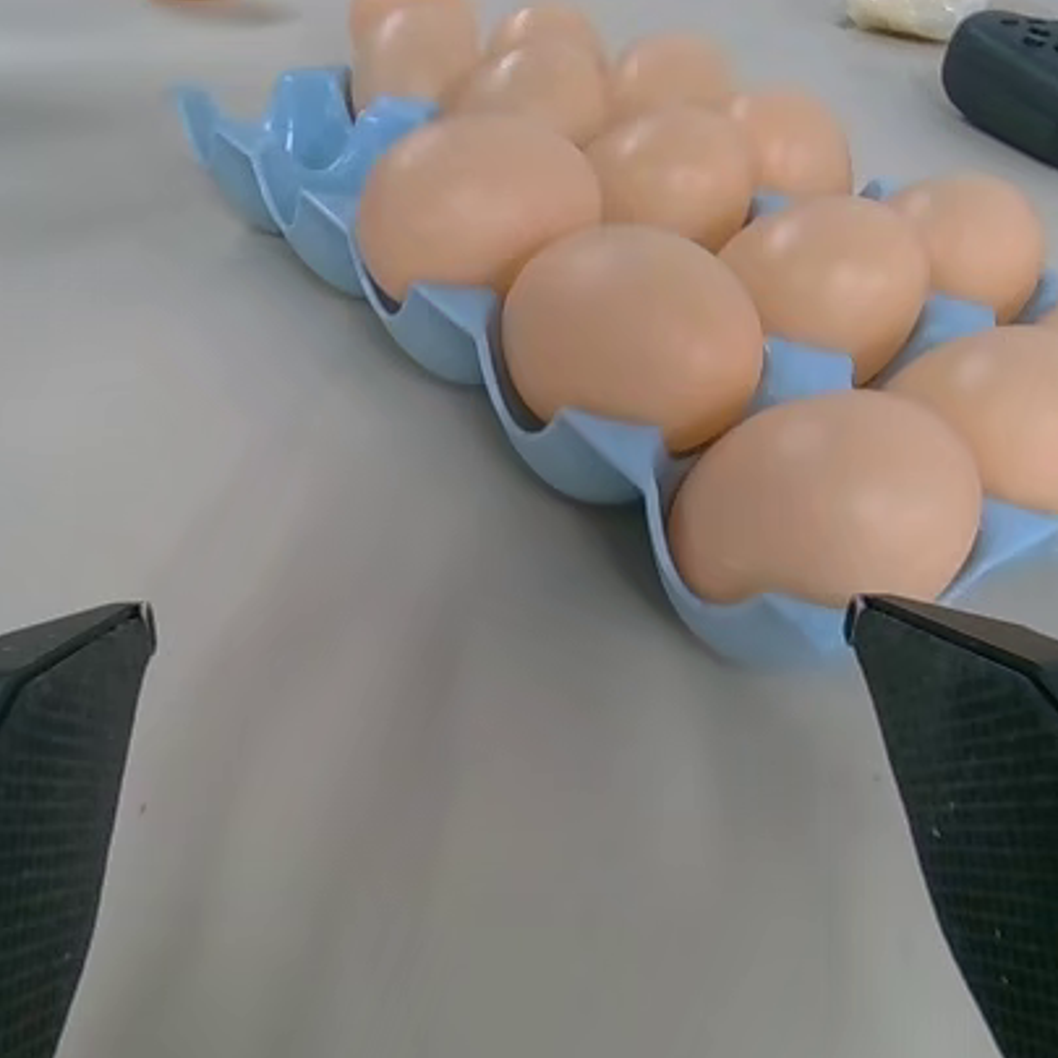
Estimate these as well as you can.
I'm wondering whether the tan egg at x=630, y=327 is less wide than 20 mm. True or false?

False

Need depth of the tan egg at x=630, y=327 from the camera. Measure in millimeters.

174

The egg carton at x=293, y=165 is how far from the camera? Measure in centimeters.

25

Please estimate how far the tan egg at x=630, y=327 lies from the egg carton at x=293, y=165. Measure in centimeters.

12

